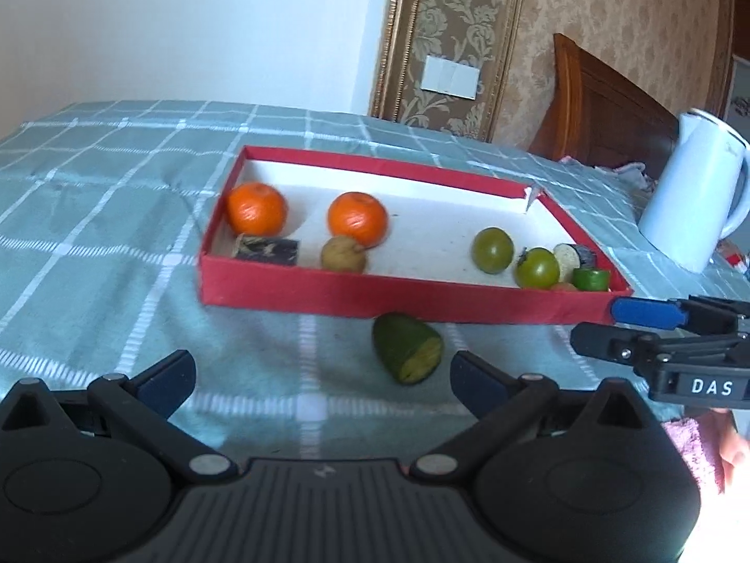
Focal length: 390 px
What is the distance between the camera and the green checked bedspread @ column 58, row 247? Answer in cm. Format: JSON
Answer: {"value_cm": 23.2}
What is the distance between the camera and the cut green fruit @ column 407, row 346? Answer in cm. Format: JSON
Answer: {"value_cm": 17.7}
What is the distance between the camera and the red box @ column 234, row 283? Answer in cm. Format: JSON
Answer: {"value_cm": 20.2}
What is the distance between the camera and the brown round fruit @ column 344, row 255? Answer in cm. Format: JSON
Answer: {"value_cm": 23.2}
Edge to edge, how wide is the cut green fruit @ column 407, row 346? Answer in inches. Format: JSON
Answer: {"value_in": 1.5}
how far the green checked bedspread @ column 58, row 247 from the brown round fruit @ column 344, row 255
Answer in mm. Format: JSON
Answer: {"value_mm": 203}
